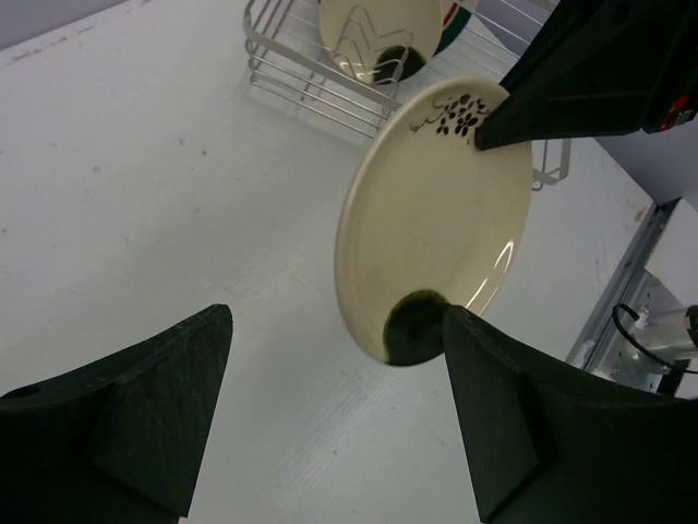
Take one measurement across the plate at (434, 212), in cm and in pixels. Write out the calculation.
Physical span: about 14.2 cm
Edge pixels: (374, 357), (492, 82)
Apparent span = sqrt((492 - 374)^2 + (357 - 82)^2) = 299 px
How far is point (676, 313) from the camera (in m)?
0.546
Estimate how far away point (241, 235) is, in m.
0.453
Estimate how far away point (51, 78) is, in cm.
43.6
